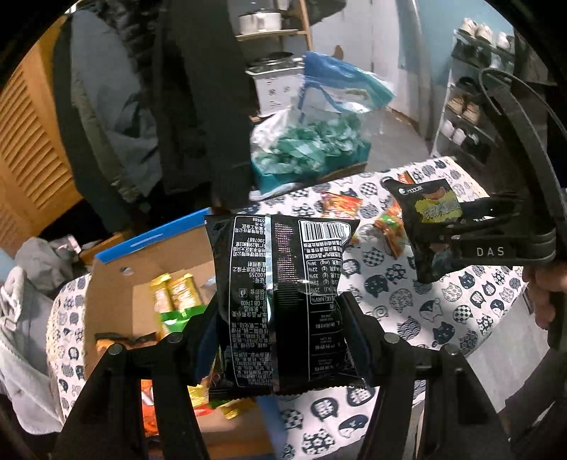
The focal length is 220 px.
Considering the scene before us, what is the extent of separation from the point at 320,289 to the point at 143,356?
0.274 feet

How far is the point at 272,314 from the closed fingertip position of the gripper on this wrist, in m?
0.039

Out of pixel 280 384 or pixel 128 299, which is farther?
pixel 128 299

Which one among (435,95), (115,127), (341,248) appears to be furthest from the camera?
(435,95)

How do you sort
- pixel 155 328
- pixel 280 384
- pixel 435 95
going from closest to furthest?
pixel 280 384
pixel 155 328
pixel 435 95

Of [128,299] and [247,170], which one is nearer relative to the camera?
[128,299]

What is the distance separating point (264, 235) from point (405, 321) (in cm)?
28.2

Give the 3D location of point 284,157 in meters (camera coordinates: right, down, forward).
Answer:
(0.004, -0.200, 0.510)

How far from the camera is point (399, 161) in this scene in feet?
3.568

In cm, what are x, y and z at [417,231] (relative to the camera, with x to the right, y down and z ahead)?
(12.6, -0.7, 17.5)

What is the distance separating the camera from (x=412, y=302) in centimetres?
28.8

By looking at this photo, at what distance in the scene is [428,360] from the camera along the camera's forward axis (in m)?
0.061

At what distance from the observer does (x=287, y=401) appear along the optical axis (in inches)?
8.77

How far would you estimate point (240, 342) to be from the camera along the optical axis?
0.293 feet

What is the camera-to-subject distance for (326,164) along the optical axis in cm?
52.2

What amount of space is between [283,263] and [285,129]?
0.593m

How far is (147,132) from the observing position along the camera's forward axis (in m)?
0.440

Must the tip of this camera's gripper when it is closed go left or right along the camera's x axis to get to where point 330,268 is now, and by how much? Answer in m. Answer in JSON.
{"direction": "right", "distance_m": 0.023}

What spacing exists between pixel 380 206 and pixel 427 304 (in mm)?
218

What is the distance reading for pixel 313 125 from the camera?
554 mm

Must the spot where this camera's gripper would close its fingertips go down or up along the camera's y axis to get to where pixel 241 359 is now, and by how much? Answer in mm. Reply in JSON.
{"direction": "down", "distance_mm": 21}

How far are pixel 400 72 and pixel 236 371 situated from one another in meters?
1.967

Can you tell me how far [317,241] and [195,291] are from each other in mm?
263

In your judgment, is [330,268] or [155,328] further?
[155,328]

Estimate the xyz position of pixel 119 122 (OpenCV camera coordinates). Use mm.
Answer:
(-380, -272, 344)

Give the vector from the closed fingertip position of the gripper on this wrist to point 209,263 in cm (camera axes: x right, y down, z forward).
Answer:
(-12.7, 0.8, 23.2)

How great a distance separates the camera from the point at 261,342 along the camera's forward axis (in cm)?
8.9
